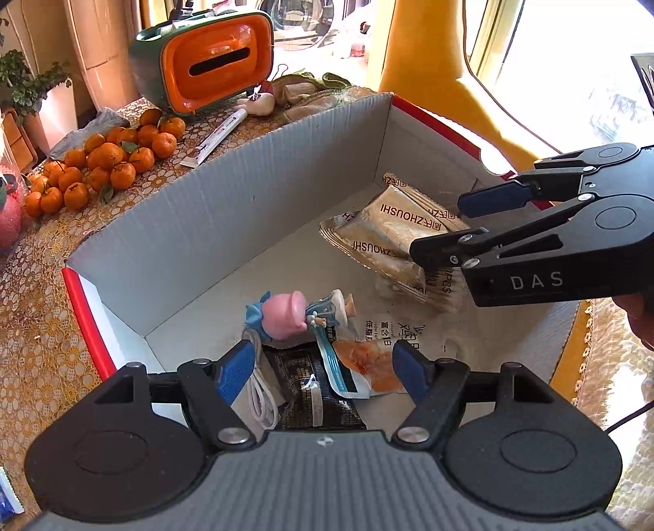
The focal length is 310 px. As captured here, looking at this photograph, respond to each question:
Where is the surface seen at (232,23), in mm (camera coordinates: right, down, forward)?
(-124, -339, 301)

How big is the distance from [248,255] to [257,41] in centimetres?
34.8

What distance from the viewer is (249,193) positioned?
0.671 feet

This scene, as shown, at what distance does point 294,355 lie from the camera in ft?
0.643

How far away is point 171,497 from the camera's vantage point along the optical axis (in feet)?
0.124

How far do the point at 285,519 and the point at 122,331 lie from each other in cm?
17.9

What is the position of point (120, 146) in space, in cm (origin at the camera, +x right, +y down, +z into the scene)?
(-25.9, -16.1, 30.4)

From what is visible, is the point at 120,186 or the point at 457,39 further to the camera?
the point at 457,39

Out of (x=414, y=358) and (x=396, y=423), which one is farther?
(x=396, y=423)

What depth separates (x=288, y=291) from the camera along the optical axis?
0.245 metres

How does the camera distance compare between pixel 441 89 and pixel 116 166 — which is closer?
pixel 116 166

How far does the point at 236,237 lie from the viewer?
22.4 cm

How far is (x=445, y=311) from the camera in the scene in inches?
9.06

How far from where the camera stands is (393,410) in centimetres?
19.8

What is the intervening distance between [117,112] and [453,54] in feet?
2.164

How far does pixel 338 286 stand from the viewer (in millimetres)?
250

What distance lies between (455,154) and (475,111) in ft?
1.390

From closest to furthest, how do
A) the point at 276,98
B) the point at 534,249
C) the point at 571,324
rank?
1. the point at 534,249
2. the point at 571,324
3. the point at 276,98

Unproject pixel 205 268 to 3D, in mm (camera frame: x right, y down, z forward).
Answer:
(-90, -3, 221)

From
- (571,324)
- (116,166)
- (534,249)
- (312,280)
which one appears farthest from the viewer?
(116,166)

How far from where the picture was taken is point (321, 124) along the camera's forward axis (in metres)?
0.206

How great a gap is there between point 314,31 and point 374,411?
2054 mm

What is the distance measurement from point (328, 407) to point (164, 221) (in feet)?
0.488
